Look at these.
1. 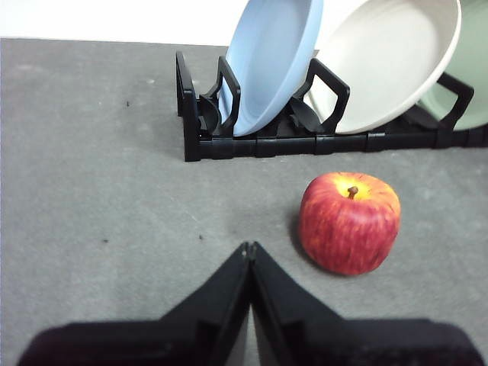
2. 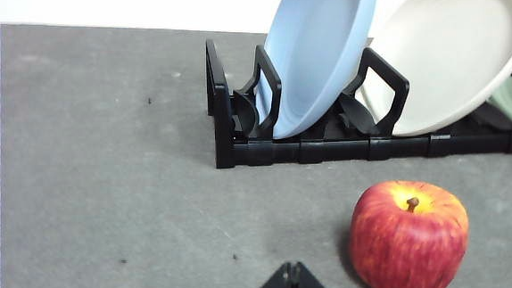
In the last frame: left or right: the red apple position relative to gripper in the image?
right
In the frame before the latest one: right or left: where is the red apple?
right
